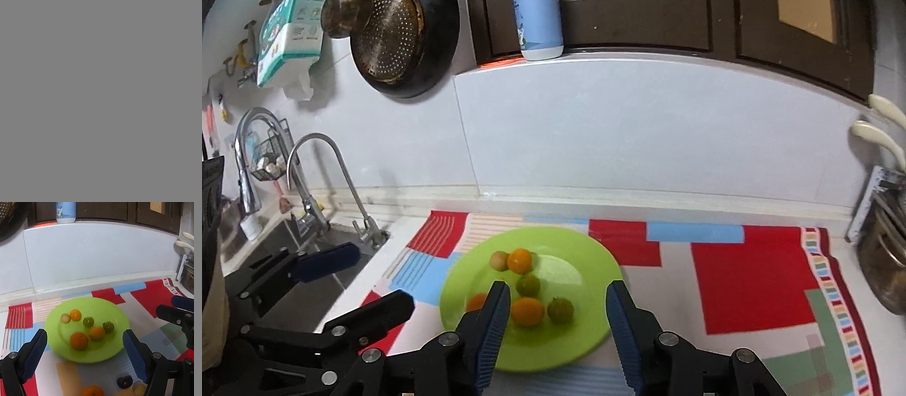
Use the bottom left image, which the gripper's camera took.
Does the largest orange seen at column 79, row 340 measure wider than 0.06 metres across?
=> No.
Any idea how far the loose orange seen at column 92, row 395 is from the blurred yellow fruit seen at column 139, row 389?
=> 0.088 metres.
Distance, the dark plum-like fruit seen at column 124, row 381 to the largest orange seen at column 79, row 340?
=> 0.126 metres.
will need to grip the smaller orange fruit seen at column 97, row 333, how wide is it
=> 0.037 metres.
